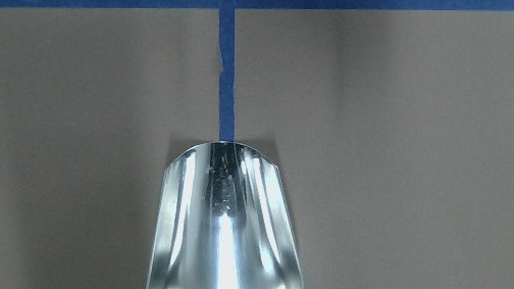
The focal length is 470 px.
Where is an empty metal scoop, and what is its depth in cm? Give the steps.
Position in the image: (224, 274)
Endpoints: (150, 268), (300, 268)
Size in the image = 300 - 150 = 150 px
True size: about 9.5 cm
Depth = focal length * true size / size in the image = 470 * 9.5 / 150 = 29.8 cm
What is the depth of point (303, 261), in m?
0.321
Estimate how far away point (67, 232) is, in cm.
31.3
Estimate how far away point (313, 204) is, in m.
0.317
